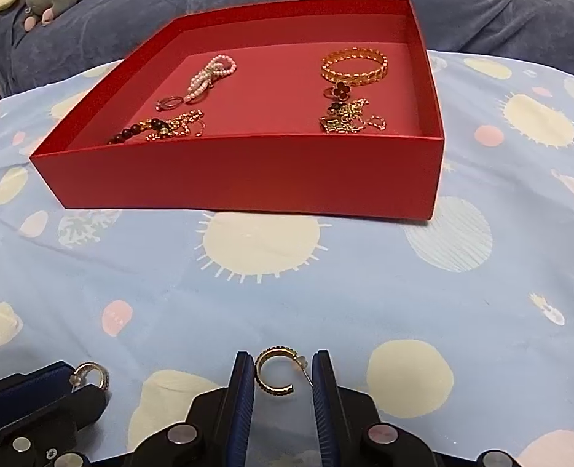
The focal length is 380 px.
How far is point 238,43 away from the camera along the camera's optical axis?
35.8 centimetres

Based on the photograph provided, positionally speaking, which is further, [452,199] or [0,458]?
[452,199]

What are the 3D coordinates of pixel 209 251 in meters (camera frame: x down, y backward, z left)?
(0.009, -0.189, 0.039)

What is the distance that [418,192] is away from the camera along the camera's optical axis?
0.542ft

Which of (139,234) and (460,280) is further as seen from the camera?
(139,234)

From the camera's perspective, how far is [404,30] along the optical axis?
0.31 meters

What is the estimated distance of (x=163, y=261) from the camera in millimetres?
188

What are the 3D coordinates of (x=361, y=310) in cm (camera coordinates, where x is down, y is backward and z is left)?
(3.2, -15.7, -3.2)

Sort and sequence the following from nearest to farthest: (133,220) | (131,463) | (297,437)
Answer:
(131,463)
(297,437)
(133,220)

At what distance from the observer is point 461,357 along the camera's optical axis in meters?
0.14

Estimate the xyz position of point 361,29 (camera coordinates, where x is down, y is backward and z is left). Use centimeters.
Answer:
(-19.7, -32.2, -7.2)

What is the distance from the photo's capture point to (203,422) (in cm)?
8.3

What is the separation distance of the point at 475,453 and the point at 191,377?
4.61 inches

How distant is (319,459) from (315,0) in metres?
0.36

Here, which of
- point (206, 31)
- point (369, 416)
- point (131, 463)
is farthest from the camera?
point (206, 31)

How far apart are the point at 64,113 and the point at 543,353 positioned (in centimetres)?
44.8

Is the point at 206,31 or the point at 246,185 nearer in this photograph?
the point at 246,185

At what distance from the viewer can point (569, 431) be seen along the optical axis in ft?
0.34

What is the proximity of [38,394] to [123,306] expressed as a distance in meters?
0.06

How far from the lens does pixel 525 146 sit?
0.21 metres

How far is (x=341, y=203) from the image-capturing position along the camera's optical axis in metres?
0.18

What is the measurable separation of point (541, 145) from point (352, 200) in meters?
0.15

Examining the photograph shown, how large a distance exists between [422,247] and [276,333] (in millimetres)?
80
